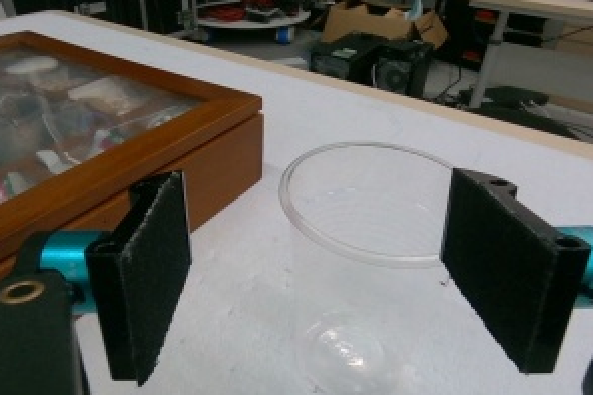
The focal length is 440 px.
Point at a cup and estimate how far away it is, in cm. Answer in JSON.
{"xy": [363, 189], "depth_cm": 18.3}
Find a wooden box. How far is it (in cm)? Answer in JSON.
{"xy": [15, 123], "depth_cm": 26.6}
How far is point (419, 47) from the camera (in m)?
1.74
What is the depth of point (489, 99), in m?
2.13
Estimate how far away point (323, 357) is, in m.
0.17
